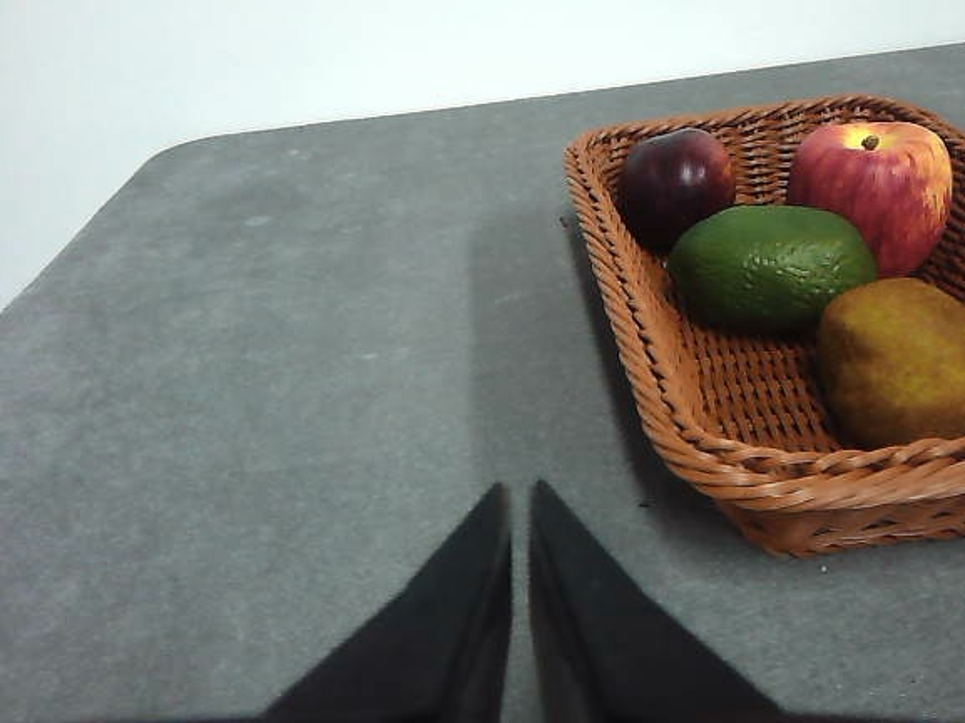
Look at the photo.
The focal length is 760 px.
1. narrower than 3 centimeters, the green fruit at pixel (755, 270)?
No.
2. Actual length of the green fruit at pixel (755, 270), please. Give it in centimetres.
8.4 centimeters.
